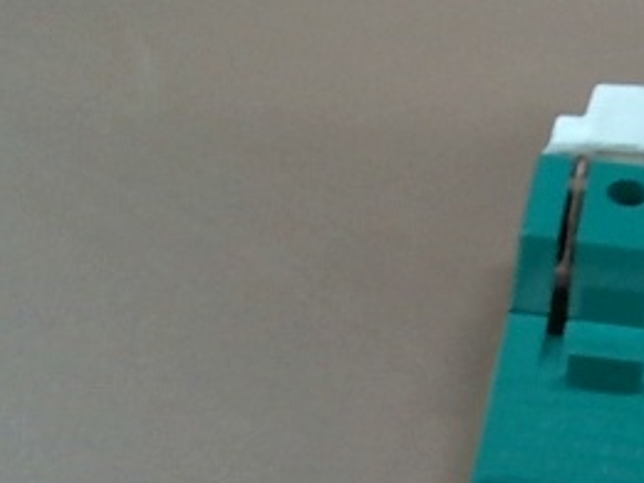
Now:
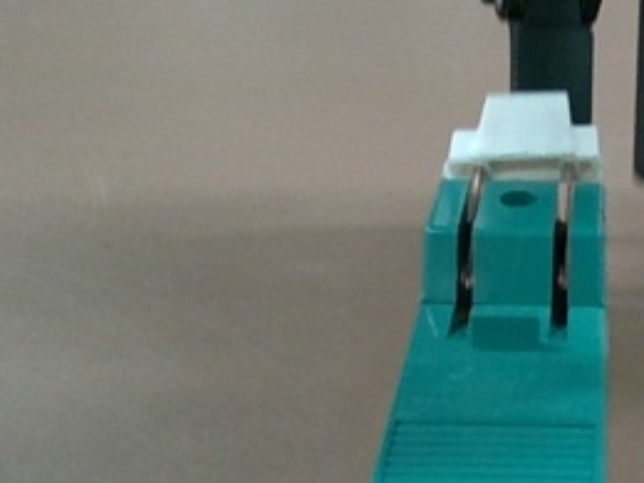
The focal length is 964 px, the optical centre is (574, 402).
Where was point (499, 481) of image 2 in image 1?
out of view
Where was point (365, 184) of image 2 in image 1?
[439, 78]
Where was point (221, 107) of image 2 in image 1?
out of view
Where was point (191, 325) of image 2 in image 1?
[248, 266]
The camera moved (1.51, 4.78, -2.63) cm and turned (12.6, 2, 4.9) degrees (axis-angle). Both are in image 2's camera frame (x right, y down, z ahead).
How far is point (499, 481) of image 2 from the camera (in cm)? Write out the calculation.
In image 1: out of view, so can't triangulate
Depth: about 17.4 cm
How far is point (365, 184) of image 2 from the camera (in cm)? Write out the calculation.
In image 1: (439, 78)
Lens distortion: small
With the camera's turn undone = (439, 78) rotated by (-12.6, -2, -4.9) degrees = (394, 313)
Parallax in y = 313 - 184 = 129 px
Pixels from centre = 313 - 402 = -89 px
Depth = (focal length * move down - pixels from centre * move ahead) / parallax = (964 * 4.78 - (-89) * (-2.63)) / 129 = (4607.92 - 234.07) / 129 = 4373.85 / 129 = 33.9 cm
